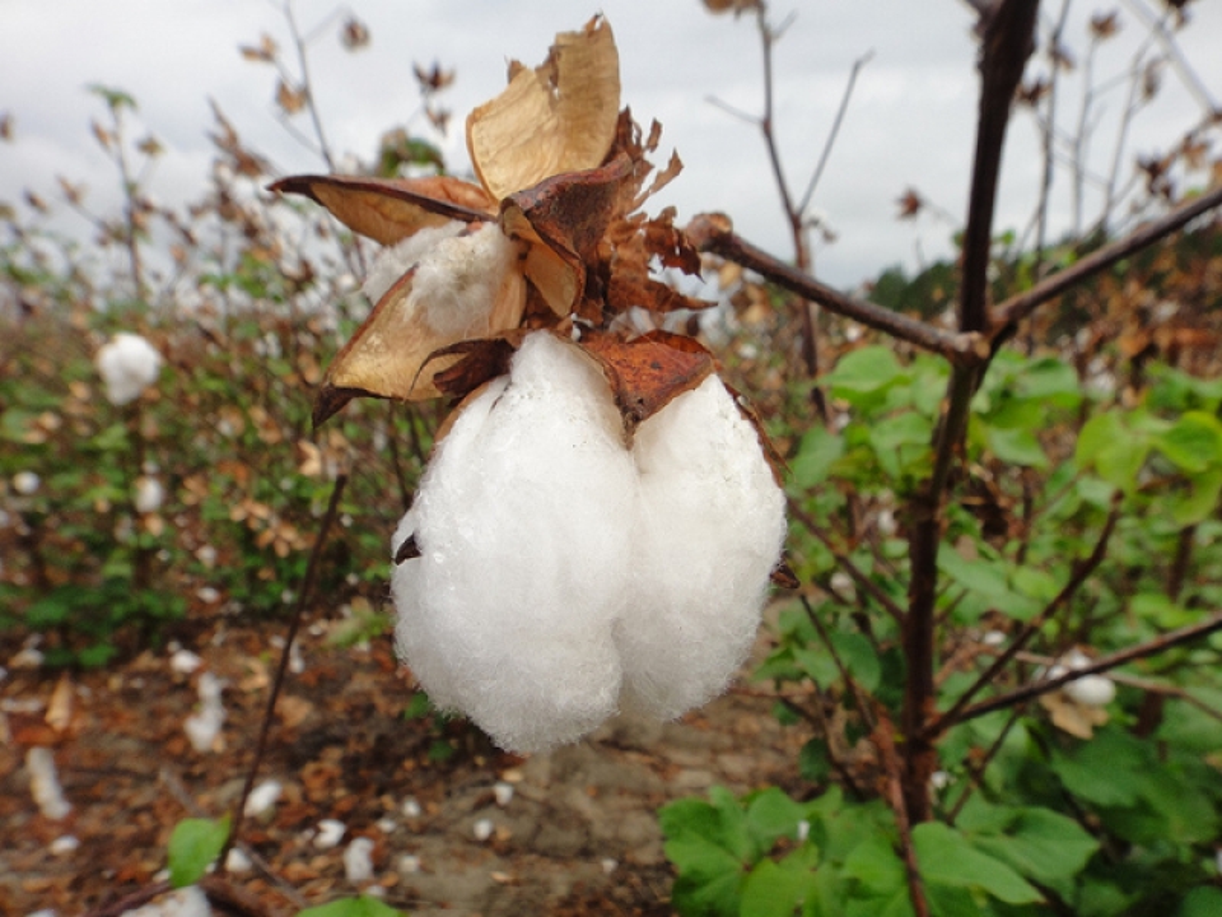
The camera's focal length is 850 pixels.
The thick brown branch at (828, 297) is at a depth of 135 mm.
